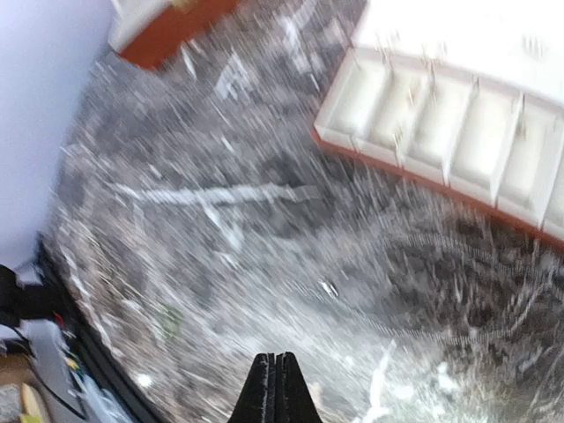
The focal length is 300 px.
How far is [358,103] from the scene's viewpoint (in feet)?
0.494

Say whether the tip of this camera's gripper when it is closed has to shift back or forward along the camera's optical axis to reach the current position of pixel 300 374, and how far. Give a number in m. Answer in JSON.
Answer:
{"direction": "back", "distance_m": 0.017}

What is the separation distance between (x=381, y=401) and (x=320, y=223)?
0.111 meters

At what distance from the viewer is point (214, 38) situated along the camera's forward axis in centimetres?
26.0

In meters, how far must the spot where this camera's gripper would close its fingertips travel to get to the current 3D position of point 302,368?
0.088

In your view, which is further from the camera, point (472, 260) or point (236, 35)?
point (236, 35)

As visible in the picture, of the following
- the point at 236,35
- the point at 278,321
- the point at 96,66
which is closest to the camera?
the point at 278,321

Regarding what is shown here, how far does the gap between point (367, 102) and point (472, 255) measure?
3.77 inches

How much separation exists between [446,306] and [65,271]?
0.491m

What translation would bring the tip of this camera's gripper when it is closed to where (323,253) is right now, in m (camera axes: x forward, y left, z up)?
(0.079, -0.029, 0.028)

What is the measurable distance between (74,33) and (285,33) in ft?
1.743

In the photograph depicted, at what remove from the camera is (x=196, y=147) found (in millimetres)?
246

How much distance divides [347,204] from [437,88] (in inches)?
3.21

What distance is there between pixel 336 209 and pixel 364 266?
37mm

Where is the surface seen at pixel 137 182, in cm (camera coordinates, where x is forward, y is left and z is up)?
(29.1, 14.1, 3.0)

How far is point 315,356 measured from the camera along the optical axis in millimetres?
166

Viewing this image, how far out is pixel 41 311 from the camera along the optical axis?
34.7cm

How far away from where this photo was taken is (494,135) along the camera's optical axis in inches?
4.54

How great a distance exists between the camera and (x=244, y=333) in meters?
0.195

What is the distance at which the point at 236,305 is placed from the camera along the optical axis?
0.661 ft

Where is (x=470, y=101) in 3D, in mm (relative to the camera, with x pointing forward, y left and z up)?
(120, -96, 54)

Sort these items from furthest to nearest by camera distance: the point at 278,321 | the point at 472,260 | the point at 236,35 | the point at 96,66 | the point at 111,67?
the point at 96,66 > the point at 111,67 > the point at 236,35 > the point at 278,321 > the point at 472,260

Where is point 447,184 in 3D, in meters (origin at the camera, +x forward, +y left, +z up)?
(0.121, -0.078, 0.013)

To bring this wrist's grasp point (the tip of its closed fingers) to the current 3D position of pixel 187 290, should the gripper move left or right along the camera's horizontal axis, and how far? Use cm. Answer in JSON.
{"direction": "left", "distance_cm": 7.0}

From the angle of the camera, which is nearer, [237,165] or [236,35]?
[237,165]

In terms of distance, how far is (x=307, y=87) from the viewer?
0.635 ft

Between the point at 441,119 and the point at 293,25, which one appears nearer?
the point at 441,119
